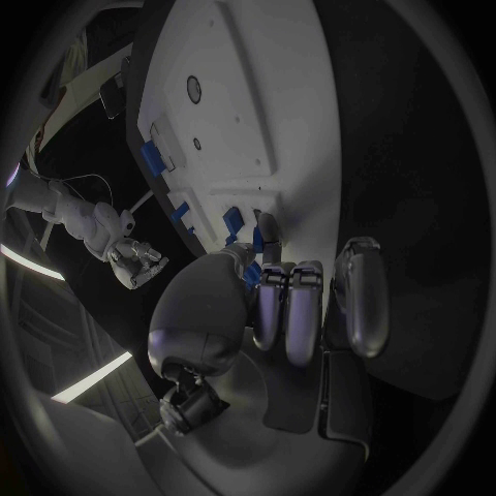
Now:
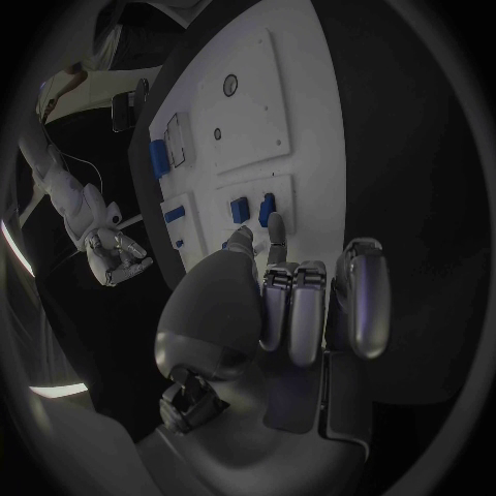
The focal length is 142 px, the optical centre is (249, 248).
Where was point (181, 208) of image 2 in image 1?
[185, 204]
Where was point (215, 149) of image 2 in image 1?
[199, 158]
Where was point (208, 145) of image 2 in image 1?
[192, 151]
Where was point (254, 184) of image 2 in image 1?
[242, 198]
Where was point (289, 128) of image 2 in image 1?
[269, 142]
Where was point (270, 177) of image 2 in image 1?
[256, 192]
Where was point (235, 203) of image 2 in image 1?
[226, 218]
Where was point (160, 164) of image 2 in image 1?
[156, 166]
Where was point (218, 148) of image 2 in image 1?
[201, 158]
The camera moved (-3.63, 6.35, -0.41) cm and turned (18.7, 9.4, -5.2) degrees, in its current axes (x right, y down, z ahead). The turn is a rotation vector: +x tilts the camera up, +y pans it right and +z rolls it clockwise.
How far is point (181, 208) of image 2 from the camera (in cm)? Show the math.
Same point in image 1: (185, 204)
Lens distortion: too large to triangulate
Depth by eye ≈ 25.3 cm
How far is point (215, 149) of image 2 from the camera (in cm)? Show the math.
Same point in image 1: (199, 158)
Lens distortion: too large to triangulate
Depth by eye ≈ 16.7 cm
